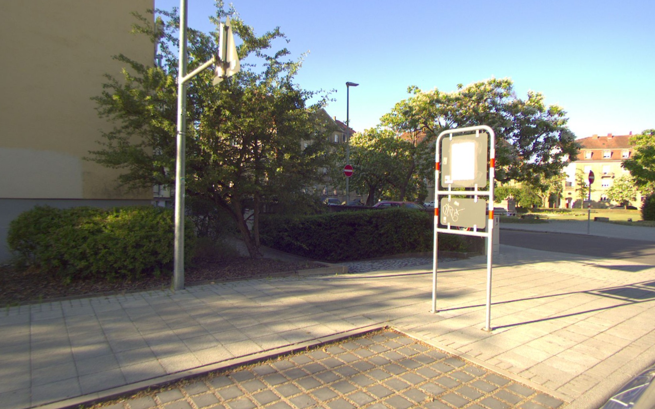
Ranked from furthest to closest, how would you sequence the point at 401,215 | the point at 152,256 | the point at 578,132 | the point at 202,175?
1. the point at 578,132
2. the point at 401,215
3. the point at 202,175
4. the point at 152,256

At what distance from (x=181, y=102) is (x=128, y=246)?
2.08m

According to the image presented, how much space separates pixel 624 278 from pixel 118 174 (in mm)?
9647

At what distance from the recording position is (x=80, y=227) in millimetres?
5407

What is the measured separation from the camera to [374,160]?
39.9 meters

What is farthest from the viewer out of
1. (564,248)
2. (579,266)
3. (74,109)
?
(564,248)

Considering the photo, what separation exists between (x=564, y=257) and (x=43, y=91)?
1177 cm

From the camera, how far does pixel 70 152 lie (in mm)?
7151

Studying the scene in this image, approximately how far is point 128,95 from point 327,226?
31.3 feet

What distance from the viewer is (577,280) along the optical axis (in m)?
7.44

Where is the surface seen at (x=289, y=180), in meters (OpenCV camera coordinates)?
(-0.75, -0.45, 7.75)

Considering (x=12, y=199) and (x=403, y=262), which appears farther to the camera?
(x=403, y=262)

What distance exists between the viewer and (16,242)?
6.33m

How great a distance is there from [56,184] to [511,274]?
8.65 m

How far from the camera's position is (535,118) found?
28251 mm

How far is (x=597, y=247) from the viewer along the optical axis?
1323cm

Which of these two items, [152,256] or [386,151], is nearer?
[152,256]

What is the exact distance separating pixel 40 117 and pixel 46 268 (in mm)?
2806

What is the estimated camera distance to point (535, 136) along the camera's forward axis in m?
30.6

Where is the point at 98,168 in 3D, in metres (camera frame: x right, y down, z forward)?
(-4.43, -0.68, 7.41)

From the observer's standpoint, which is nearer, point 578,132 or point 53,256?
point 53,256

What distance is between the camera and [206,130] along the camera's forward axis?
5.82 m

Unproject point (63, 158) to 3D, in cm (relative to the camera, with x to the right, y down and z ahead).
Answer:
(-492, -83, 709)
